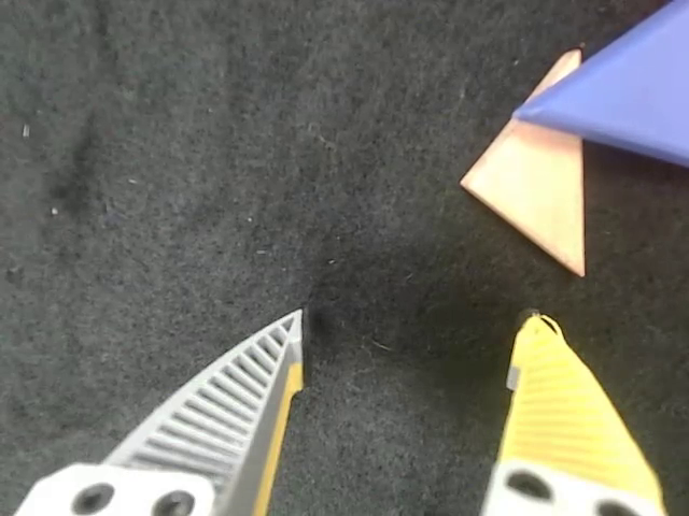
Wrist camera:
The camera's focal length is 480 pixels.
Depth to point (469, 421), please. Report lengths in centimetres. 13.7cm
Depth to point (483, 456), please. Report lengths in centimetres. 14.0cm
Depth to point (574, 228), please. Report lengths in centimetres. 11.4cm
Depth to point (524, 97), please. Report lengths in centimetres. 11.1cm
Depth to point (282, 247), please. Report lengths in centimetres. 12.4cm
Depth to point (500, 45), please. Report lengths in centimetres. 10.8cm
